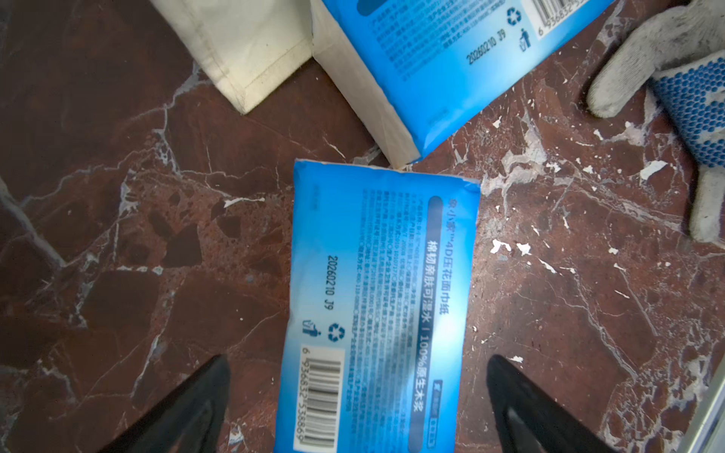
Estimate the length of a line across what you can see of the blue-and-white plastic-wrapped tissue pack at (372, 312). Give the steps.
True size ~ 8.4 cm
Opposite edges: (290, 306), (465, 319)
Apparent size = sqrt((465 - 290)**2 + (319 - 306)**2) = 175 px
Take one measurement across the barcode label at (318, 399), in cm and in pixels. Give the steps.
True size ~ 2.0 cm
Opposite edges: (297, 398), (340, 401)
Apparent size = sqrt((340 - 297)**2 + (401 - 398)**2) = 43 px
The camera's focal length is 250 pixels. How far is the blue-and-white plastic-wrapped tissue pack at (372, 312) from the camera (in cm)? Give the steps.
Distance from the camera = focal length * true size / apparent size = 250 * 8.4 / 175 = 12.0 cm
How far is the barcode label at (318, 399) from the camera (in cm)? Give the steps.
Distance from the camera = focal length * true size / apparent size = 250 * 2.0 / 43 = 11.6 cm
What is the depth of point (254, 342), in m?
0.178
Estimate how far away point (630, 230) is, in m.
0.214
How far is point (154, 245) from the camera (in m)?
0.168
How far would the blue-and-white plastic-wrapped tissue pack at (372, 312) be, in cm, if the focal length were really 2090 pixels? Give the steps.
Distance from the camera = focal length * true size / apparent size = 2090 * 8.4 / 175 = 100.3 cm
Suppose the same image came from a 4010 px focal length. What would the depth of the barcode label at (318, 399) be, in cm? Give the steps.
Distance from the camera = focal length * true size / apparent size = 4010 * 2.0 / 43 = 186.5 cm
